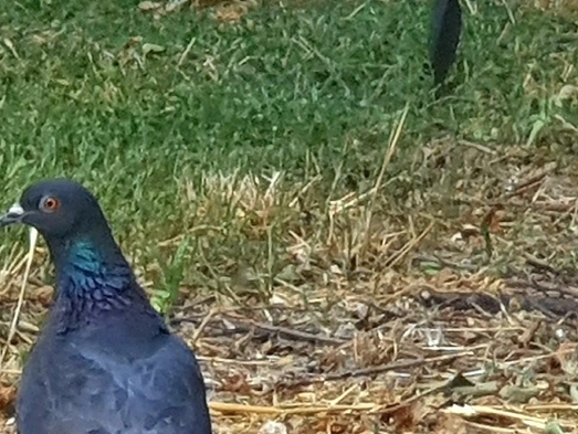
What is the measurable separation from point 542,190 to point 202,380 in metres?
2.36

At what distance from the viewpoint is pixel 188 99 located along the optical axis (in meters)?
7.61

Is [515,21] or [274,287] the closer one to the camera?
[274,287]

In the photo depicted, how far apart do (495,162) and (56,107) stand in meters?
1.38

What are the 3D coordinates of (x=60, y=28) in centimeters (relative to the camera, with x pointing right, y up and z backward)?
(-80, 66, -863)

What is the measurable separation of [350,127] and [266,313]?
141 centimetres

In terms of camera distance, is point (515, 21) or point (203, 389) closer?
point (203, 389)

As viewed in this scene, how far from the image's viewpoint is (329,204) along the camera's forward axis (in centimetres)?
649

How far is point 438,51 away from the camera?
7.66 m

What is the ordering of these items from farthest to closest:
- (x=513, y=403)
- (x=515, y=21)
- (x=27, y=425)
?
1. (x=515, y=21)
2. (x=513, y=403)
3. (x=27, y=425)

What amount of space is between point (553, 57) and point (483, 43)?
0.88 ft

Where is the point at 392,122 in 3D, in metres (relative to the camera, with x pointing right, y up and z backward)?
(0.31, 0.28, -7.32)

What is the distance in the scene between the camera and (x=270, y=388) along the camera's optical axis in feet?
18.1

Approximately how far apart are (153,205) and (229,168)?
0.45m

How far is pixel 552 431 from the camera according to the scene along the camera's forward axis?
17.0 feet

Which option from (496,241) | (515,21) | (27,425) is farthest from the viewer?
(515,21)

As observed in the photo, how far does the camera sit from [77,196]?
195 inches

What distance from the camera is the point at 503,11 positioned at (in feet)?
27.8

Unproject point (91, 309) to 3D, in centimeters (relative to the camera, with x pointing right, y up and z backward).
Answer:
(-39, -18, -480)

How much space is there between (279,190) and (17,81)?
1637 mm

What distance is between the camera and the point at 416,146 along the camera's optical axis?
281 inches

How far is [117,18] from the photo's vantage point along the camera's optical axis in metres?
8.73
